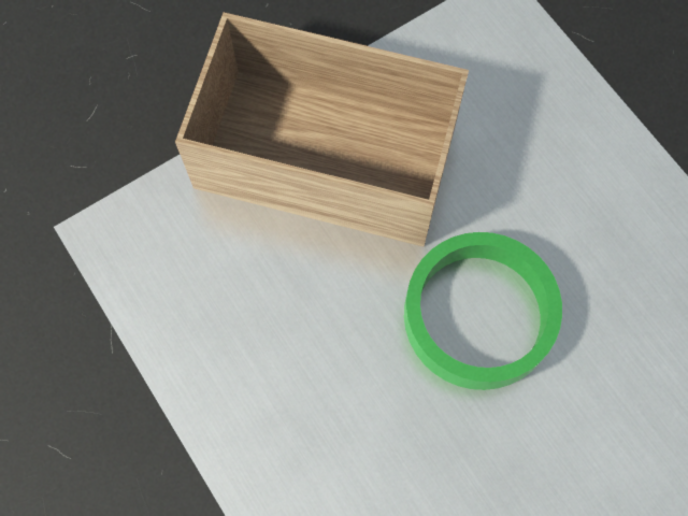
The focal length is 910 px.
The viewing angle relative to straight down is 19°.
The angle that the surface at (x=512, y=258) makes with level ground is 89°.
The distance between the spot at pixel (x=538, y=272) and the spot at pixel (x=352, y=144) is 14.8 centimetres.
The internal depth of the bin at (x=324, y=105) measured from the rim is 6.4 centimetres.
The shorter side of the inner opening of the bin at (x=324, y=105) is 8.5 centimetres.
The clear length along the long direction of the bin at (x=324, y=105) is 14.8 centimetres.
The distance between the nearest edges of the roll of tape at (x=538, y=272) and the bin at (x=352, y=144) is 1.0 centimetres.
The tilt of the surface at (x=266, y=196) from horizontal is 90°.
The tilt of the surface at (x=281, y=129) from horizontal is 0°.
